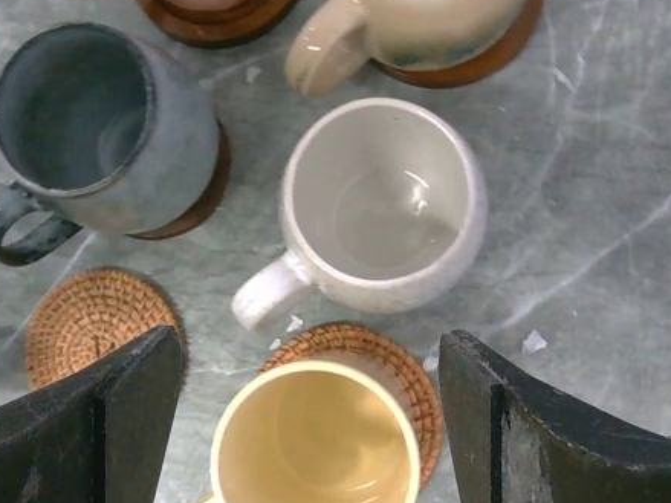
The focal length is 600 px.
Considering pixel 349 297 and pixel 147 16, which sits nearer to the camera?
pixel 349 297

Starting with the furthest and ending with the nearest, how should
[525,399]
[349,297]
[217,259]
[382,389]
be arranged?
[217,259]
[349,297]
[382,389]
[525,399]

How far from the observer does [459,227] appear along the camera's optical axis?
0.814 feet

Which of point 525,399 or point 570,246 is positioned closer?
point 525,399

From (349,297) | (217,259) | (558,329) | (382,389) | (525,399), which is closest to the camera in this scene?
(525,399)

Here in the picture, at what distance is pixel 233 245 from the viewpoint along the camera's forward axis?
0.344 metres

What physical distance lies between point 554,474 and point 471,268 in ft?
0.857

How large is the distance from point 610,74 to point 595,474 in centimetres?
31.9

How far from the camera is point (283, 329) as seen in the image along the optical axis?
33.7 cm

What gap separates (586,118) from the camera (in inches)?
12.92

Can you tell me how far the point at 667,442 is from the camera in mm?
78

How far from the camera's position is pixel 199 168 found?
0.297 meters

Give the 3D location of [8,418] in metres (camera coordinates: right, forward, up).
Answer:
(-0.049, 0.088, -0.025)

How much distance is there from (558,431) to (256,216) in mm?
278

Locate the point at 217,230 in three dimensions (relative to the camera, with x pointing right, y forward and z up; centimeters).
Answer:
(-6.8, 34.6, 1.2)

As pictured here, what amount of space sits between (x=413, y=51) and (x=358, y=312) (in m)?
0.139

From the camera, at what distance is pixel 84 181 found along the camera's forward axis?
32.6 cm

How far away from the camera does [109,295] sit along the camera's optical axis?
1.130 feet

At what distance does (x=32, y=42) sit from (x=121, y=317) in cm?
15.1

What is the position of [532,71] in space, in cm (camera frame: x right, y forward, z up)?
(10.9, 33.4, 10.0)

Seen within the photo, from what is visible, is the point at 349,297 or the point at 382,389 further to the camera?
the point at 349,297

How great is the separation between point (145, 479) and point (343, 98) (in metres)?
0.265

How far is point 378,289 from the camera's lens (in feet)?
0.784
